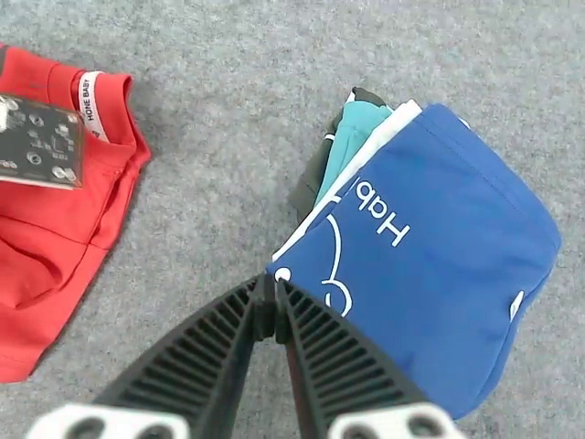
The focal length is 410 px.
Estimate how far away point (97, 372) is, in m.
0.272
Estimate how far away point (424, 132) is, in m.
0.289
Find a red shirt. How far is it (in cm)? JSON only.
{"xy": [58, 232], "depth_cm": 27.3}
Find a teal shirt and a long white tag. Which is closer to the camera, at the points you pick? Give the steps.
Teal shirt: pixel (362, 116), depth: about 32.3 cm
Long white tag: pixel (88, 105), depth: about 26.9 cm
Compare the depths: 26.9 < 32.3
Answer: long white tag
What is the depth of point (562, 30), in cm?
45.0
